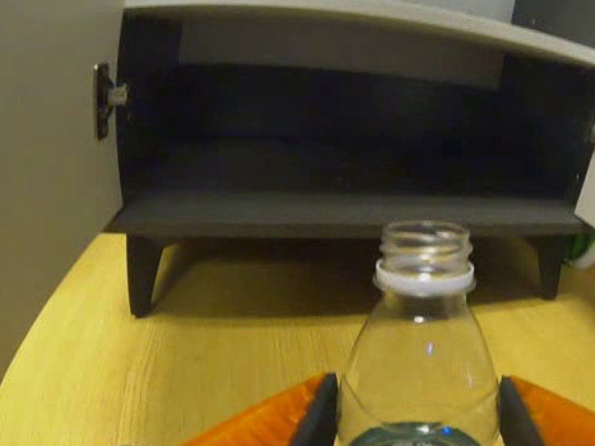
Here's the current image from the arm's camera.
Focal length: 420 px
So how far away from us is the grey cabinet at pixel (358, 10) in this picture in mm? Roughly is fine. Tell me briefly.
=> 266 mm or so.
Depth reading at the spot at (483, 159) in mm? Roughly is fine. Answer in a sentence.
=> I'd estimate 490 mm.
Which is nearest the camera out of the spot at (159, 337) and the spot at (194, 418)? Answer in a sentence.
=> The nearer one is the spot at (194, 418).
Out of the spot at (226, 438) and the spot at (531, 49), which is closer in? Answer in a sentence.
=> It looks like the spot at (226, 438) is nearer.
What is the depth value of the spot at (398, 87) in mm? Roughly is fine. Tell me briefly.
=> 512 mm.
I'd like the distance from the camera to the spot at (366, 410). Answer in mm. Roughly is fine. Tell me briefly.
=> About 118 mm.
